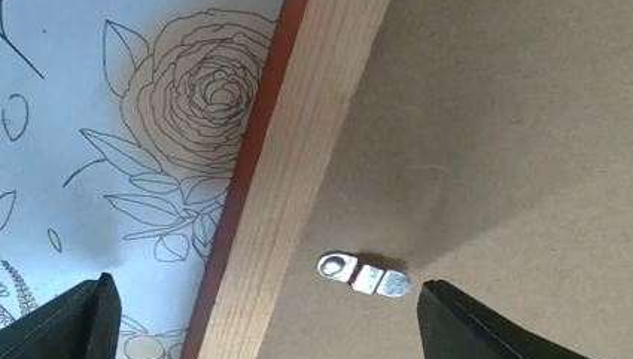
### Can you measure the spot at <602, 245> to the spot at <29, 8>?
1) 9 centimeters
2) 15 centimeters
2

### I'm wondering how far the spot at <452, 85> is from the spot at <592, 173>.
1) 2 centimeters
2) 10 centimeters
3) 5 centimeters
3

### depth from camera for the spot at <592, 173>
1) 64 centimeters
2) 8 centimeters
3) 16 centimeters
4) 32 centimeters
3

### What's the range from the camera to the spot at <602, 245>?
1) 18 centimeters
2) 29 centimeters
1

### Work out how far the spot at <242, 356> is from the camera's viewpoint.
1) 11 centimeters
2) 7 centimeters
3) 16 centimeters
3

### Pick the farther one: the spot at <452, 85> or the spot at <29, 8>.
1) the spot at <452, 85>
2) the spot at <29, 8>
1

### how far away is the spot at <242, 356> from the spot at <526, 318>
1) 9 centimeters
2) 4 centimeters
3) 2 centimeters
1

